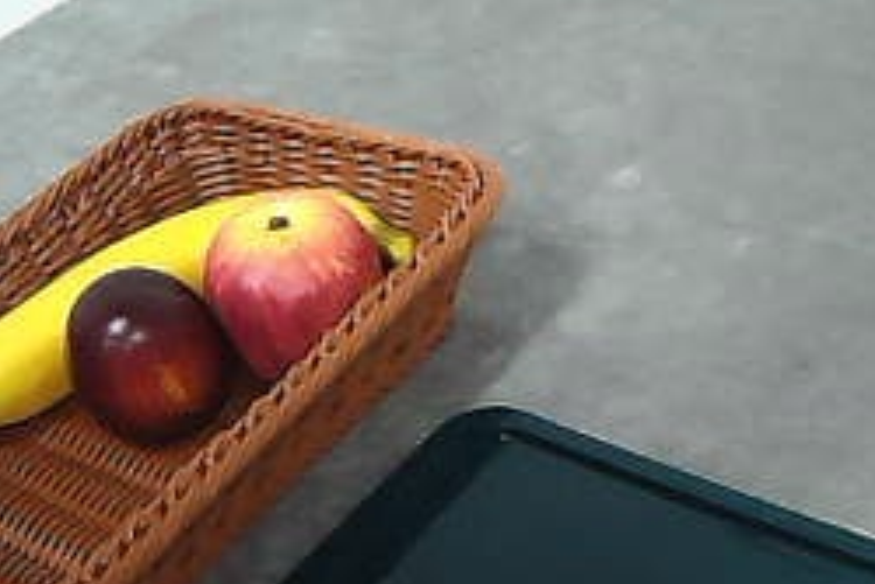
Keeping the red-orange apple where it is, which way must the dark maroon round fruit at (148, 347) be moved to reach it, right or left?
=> Right
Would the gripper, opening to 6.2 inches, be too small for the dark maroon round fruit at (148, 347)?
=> No
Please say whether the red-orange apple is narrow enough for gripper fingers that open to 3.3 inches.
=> Yes
